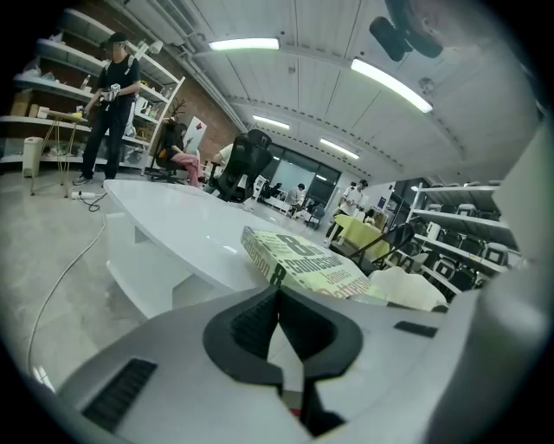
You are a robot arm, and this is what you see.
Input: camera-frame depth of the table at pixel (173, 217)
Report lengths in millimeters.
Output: 292 millimeters from the camera.
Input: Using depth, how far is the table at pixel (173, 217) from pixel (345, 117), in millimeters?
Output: 3695 millimeters
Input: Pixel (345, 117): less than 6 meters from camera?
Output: yep
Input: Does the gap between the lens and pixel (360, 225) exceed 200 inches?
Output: nope
